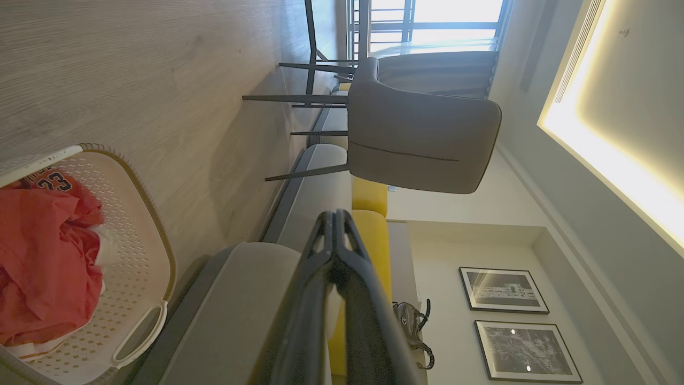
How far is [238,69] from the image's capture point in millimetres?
960

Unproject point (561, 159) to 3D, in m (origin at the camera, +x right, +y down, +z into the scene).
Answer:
(2.305, -0.243, 2.649)

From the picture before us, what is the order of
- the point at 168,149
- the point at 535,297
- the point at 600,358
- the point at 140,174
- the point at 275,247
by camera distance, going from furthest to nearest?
the point at 535,297, the point at 600,358, the point at 275,247, the point at 168,149, the point at 140,174

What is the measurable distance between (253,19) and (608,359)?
126.72 inches

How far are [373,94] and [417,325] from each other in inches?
66.86

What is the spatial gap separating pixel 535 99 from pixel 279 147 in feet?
10.695

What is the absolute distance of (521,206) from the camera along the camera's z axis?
3.002 meters

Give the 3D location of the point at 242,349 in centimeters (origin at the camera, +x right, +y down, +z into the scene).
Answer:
(-20.3, 34.4, 52.8)

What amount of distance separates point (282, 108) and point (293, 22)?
0.573 metres

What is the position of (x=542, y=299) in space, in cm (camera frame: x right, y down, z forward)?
(194.7, 112.5, 243.8)

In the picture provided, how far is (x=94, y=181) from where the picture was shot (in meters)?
0.377

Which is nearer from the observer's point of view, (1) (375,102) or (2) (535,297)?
(1) (375,102)

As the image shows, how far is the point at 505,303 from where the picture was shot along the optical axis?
248.4 centimetres

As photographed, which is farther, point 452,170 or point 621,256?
point 621,256

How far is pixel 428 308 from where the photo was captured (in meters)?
2.121

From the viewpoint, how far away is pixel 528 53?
3233 mm

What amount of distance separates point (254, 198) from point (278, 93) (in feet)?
1.903

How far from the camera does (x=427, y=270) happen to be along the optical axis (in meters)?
2.782

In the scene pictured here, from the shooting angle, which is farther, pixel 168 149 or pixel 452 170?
pixel 452 170

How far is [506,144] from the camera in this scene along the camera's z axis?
12.028 feet

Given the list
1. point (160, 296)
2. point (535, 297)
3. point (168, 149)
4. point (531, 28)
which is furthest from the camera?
point (531, 28)

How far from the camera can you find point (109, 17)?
0.476 metres

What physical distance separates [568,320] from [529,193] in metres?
1.436
